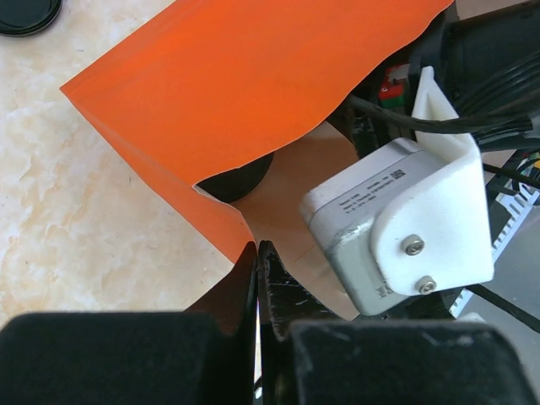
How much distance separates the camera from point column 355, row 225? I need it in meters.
0.095 m.
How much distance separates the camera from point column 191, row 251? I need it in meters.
0.368 m.
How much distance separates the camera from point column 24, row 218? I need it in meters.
0.339 m.
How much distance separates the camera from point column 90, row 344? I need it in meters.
0.031 m.
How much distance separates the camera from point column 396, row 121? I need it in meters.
0.113 m.
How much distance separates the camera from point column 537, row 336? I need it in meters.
0.433 m.
